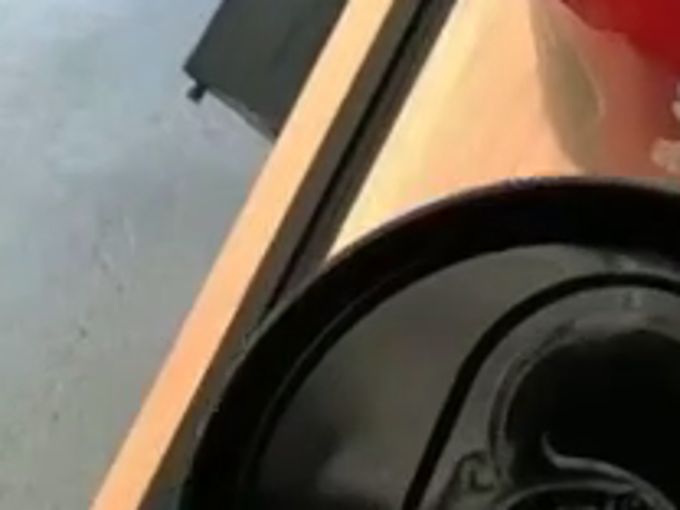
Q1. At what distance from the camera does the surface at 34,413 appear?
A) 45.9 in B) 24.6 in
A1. A)

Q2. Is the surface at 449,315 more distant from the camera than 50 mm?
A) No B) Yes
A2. B)

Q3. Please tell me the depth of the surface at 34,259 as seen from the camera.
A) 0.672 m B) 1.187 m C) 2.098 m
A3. B)

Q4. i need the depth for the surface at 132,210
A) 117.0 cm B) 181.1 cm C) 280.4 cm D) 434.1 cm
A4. A)

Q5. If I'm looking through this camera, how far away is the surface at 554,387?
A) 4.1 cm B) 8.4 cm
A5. B)

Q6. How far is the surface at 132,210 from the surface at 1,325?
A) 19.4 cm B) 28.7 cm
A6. A)

